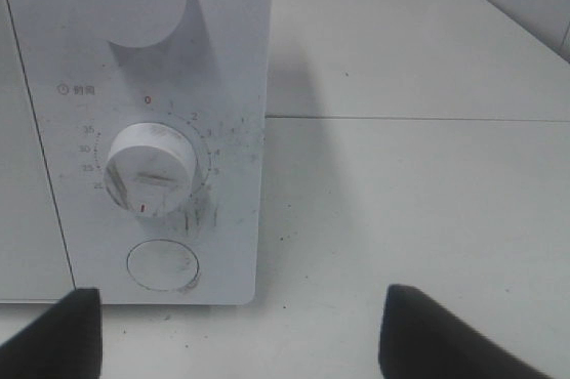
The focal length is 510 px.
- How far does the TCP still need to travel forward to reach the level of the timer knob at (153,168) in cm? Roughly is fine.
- 9 centimeters
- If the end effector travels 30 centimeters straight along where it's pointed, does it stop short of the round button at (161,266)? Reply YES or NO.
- NO
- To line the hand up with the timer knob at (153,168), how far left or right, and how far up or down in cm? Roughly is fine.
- left: 3 centimeters, then up: 1 centimeter
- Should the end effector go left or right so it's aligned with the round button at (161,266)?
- left
